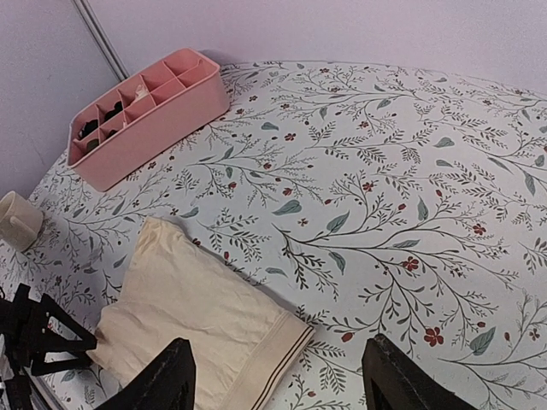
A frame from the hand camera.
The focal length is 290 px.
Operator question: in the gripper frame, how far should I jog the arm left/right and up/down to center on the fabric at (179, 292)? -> left: 0.107 metres and down: 0.132 metres
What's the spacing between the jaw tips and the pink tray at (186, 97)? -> about 0.420 metres
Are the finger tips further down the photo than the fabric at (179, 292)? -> yes
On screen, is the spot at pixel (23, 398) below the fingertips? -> yes
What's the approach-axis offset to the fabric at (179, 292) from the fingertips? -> about 0.170 metres
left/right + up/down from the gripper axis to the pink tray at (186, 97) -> left: 0.138 metres and up: 0.056 metres
